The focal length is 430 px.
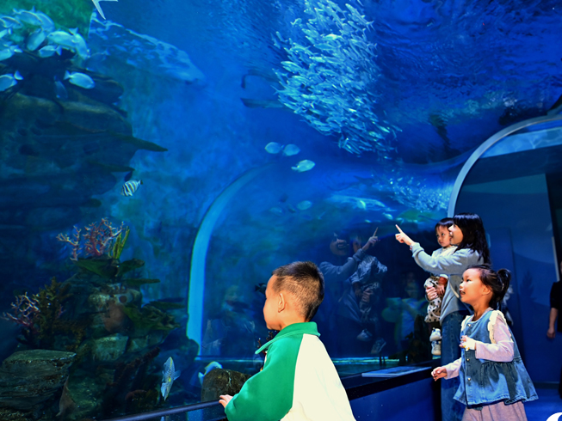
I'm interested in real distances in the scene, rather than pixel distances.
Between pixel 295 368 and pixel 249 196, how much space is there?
5.06m

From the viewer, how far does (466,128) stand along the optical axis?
20.6 ft

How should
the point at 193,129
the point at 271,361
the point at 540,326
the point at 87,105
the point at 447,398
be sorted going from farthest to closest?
the point at 540,326
the point at 193,129
the point at 87,105
the point at 447,398
the point at 271,361

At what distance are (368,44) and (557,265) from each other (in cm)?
574

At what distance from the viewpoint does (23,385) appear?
3.45 m

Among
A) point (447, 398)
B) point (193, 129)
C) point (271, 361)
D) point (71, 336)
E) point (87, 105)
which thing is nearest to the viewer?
point (271, 361)

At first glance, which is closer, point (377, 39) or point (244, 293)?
point (377, 39)

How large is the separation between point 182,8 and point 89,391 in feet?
12.9

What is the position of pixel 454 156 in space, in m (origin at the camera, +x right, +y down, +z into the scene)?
(2.84, -0.88, 6.85)

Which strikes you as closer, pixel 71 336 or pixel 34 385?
pixel 34 385

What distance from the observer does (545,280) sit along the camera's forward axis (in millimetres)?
7609

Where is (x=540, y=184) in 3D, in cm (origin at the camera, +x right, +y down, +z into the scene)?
(500, -50, 800)

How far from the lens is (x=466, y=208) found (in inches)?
326

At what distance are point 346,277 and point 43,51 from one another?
457cm

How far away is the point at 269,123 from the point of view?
6.08m

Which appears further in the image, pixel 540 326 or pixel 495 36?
pixel 540 326

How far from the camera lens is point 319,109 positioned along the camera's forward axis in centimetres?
597

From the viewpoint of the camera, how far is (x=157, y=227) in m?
5.91

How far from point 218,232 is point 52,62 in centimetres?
291

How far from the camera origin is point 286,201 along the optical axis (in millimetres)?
6625

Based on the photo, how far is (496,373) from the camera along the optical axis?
8.18 ft

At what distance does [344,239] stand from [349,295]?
2.78ft

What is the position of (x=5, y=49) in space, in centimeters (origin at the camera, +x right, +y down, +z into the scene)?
(-281, -165, 451)
